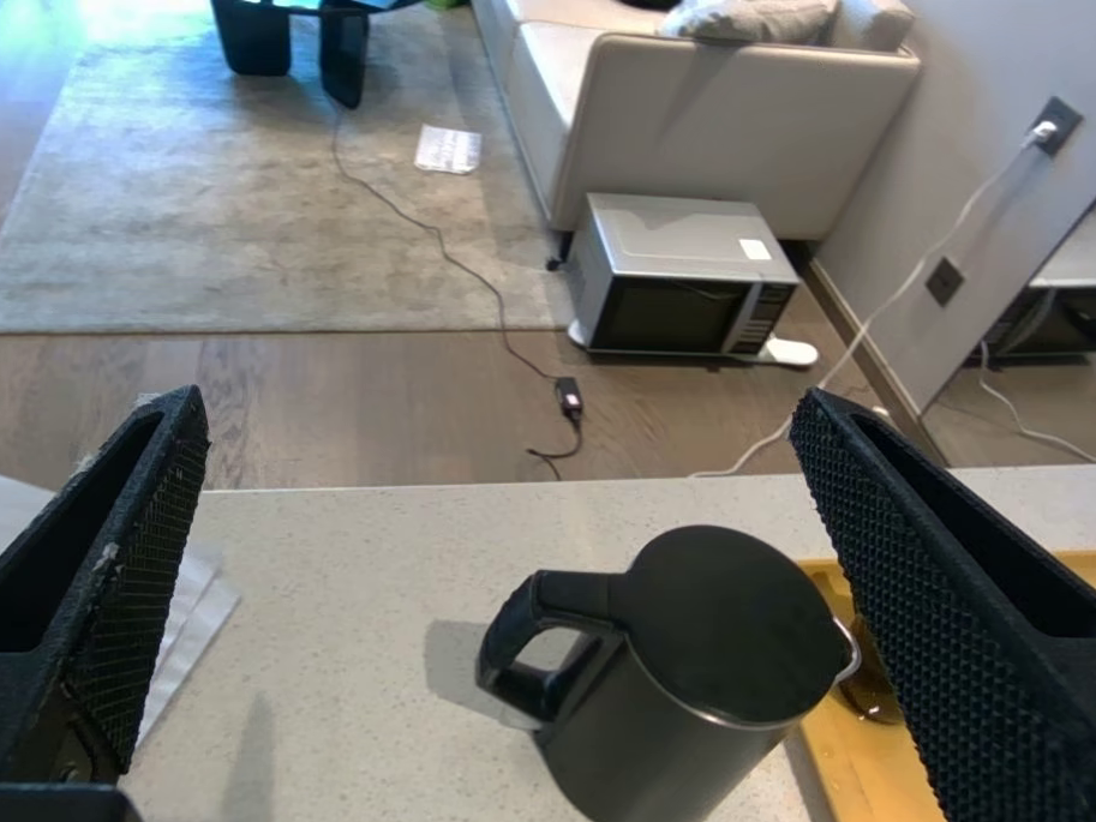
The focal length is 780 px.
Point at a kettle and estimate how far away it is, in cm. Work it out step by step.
Pixel: (686, 677)
Edges: (570, 571), (761, 761)
Span in the image = √((761 - 570)² + (761 - 571)²) = 269 px
Physical span ≈ 14.3 cm
Distance from the camera = focal length × physical span / span in the image = 780 × 14.3 / 269 = 41.5 cm
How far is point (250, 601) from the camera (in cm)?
59.9
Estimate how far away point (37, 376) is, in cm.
181.3
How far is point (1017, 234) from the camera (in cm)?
157.0
